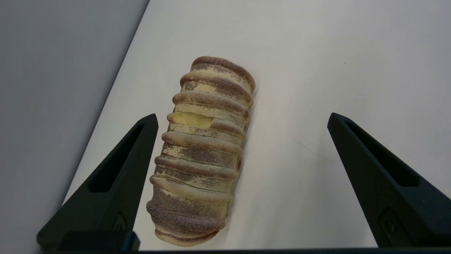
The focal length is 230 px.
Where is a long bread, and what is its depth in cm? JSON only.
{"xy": [205, 148], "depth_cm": 16.4}
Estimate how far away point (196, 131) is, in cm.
16.7
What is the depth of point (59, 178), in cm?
23.5
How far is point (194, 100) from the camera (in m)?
0.17
